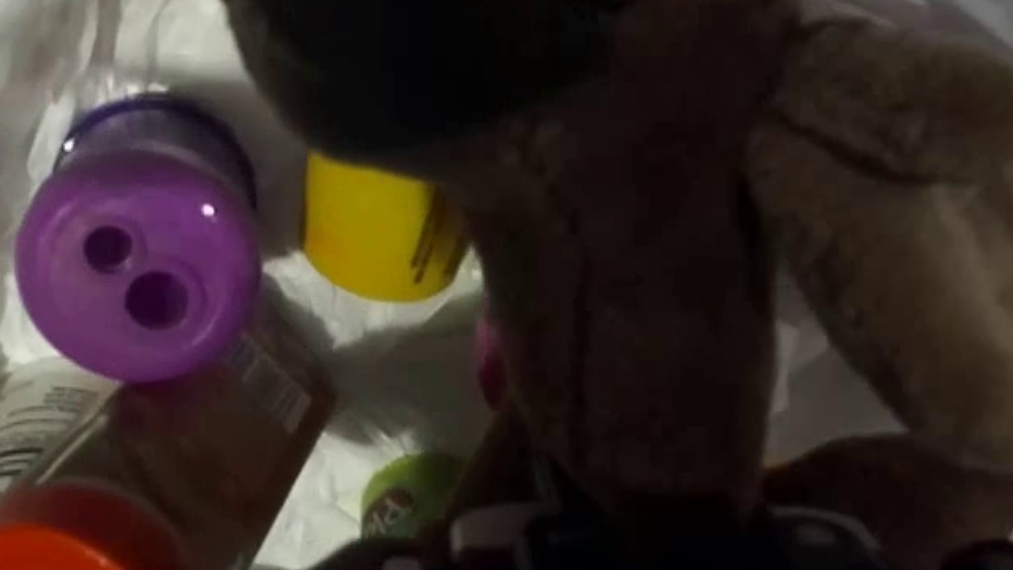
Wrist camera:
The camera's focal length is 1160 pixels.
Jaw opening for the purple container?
Just about 4.4 cm.
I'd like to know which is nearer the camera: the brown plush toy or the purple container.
Should be the brown plush toy.
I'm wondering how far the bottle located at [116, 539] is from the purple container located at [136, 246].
Just about 5.4 cm.
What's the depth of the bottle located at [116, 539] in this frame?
I'd say 19.3 cm.
